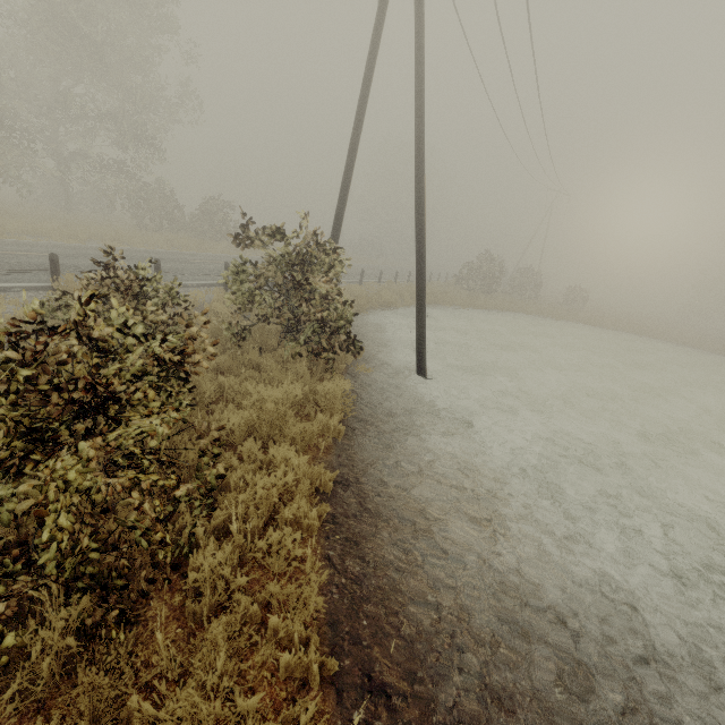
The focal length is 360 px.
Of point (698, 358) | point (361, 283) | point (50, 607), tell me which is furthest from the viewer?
point (698, 358)

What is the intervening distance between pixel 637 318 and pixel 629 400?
105 feet

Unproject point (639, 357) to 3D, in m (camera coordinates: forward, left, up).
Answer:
(20.41, -15.59, 0.29)

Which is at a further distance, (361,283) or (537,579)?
(361,283)

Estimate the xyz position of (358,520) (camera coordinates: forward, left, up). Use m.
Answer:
(4.33, 0.05, -1.89)

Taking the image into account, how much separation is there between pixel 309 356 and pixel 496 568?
196 inches

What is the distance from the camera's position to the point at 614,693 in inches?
122

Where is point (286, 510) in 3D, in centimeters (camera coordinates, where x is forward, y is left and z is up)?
(381, 80, -155)

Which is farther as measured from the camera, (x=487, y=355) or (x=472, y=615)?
(x=487, y=355)

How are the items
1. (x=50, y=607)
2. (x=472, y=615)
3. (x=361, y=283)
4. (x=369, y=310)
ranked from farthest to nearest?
1. (x=361, y=283)
2. (x=369, y=310)
3. (x=472, y=615)
4. (x=50, y=607)

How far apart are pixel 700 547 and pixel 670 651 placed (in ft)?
8.63

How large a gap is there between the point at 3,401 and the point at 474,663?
3.93 metres

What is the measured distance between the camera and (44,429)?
247 centimetres

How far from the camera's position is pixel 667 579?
459 cm

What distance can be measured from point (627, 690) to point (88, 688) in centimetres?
415

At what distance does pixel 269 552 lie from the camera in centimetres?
365

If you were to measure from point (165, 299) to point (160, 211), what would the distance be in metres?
26.7

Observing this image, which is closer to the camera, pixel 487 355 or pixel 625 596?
pixel 625 596

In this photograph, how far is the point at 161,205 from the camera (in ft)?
84.1

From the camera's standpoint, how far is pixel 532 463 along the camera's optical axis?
6.64m

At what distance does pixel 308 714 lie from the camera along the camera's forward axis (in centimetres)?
205

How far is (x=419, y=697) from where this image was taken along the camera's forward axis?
2756 millimetres
